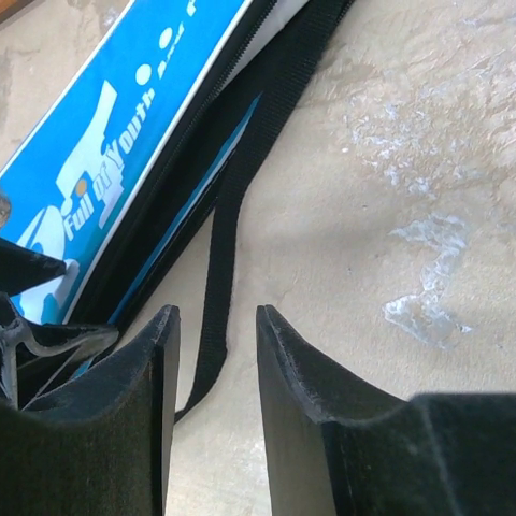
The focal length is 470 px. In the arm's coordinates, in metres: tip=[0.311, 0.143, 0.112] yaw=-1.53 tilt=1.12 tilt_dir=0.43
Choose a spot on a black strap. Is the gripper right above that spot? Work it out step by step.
Black strap: at (306, 31)
Where the gripper would land: (348, 312)
Gap right in the picture ≈ -0.016 m
Gap up in the picture ≈ 0.149 m
Picture right, in the arm's axes = (cos(yaw), sin(yaw)) = (cos(-1.53), sin(-1.53)) = (0.041, -0.999)
Picture up, in the arm's axes = (-sin(yaw), cos(yaw)) = (0.999, 0.041)
Move = gap right · picture right + gap up · picture up = -0.016 · (0.041, -0.999) + 0.149 · (0.999, 0.041) = (0.148, 0.022) m
Goal = tip + move = (0.311, 0.143) + (0.148, 0.022) = (0.459, 0.165) m
Distance to move = √(0.148² + 0.022²) = 0.150 m
Lined up (within 0.02 m)? 0.150 ≥ 0.02, so no
